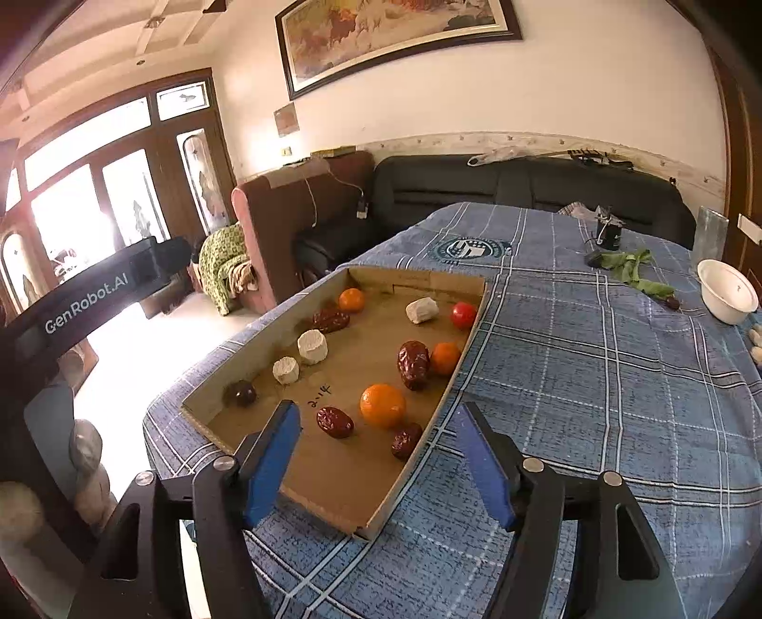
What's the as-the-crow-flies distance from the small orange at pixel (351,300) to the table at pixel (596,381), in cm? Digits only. 29.6
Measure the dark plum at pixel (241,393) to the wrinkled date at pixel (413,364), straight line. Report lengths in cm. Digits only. 16.5
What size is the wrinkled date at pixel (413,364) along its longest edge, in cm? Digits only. 4.4
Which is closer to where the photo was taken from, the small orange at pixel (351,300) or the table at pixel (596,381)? table
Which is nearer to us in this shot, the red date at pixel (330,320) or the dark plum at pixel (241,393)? dark plum
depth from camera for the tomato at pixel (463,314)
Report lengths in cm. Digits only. 30.4
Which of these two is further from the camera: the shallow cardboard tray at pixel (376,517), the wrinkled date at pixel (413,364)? wrinkled date
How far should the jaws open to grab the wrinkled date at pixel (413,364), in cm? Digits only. 2.8
